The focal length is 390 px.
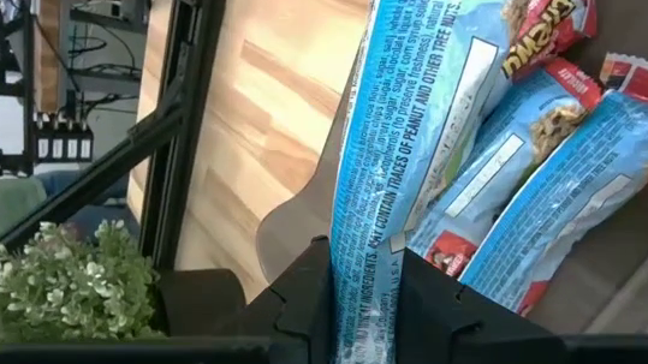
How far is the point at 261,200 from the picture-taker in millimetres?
336

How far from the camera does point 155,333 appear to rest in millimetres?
250

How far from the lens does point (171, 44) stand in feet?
1.334

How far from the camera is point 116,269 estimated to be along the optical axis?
25.3cm

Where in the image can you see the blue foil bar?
(405, 120)

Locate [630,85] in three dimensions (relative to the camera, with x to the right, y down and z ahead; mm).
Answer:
(101, -32, 128)

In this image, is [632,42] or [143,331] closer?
[632,42]

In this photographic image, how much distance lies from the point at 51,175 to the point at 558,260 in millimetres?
1648

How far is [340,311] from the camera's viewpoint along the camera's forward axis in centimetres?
8.4

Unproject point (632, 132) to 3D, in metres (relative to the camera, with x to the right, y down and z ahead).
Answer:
(0.099, -0.016, 0.125)

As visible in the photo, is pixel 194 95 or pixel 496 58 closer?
pixel 496 58

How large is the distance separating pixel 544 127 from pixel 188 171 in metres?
0.367

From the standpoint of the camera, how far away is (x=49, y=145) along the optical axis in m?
1.342

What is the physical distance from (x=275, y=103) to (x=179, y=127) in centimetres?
13.7

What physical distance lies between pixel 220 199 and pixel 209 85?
0.369 feet

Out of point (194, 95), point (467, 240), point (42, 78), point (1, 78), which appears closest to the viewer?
point (467, 240)

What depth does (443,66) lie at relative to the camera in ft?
0.243

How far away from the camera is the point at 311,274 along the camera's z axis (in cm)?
8.0
